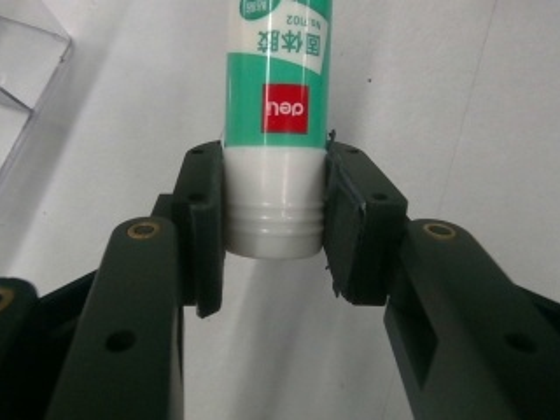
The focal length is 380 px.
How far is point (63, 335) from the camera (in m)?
0.067
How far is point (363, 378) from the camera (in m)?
0.135
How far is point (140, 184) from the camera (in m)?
0.162
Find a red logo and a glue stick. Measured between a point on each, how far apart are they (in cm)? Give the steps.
Red logo: pixel (284, 97), depth ≈ 8.5 cm
Glue stick: pixel (279, 28), depth ≈ 8.3 cm
Difference across the image ≈ 1.5 cm
Depth difference = 8.5 - 8.3 = 0.2 cm
Distance = √(difference across the image² + depth difference²) = √(1.5² + 0.2²) = 1.5 cm
